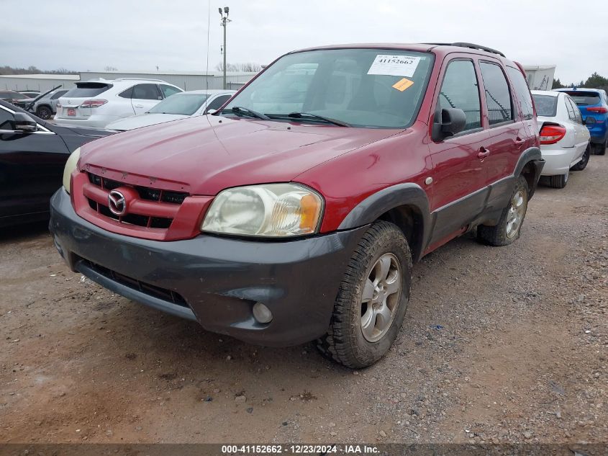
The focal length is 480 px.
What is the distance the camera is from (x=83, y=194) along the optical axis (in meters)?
2.62

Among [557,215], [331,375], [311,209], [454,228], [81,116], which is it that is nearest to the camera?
[311,209]

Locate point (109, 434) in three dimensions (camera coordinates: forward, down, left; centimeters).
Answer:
(213, 91, 86)

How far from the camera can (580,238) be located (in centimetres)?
514

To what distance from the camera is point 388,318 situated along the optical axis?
8.96 feet

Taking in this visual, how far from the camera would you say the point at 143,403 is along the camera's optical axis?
2338 mm

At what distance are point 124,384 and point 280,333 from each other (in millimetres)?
955

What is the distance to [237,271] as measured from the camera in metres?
2.01

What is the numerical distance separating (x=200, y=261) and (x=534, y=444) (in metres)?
1.68

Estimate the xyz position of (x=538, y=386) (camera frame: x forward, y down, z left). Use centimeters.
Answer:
(255, 84, -124)

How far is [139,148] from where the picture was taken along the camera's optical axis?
8.38ft

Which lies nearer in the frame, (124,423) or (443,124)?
(124,423)

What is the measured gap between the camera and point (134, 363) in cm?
266

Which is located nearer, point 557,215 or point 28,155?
point 28,155

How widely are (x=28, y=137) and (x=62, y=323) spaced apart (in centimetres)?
229

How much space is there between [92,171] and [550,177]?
7735mm

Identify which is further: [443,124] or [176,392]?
[443,124]

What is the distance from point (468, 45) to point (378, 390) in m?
3.09

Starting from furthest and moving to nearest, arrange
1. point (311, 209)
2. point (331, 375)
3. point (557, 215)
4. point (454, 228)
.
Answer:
point (557, 215)
point (454, 228)
point (331, 375)
point (311, 209)

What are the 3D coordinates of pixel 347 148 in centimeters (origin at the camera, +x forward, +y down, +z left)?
(244, -41, -22)

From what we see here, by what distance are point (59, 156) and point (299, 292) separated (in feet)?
11.9

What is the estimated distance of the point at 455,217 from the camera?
3.34 metres

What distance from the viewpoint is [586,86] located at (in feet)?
110
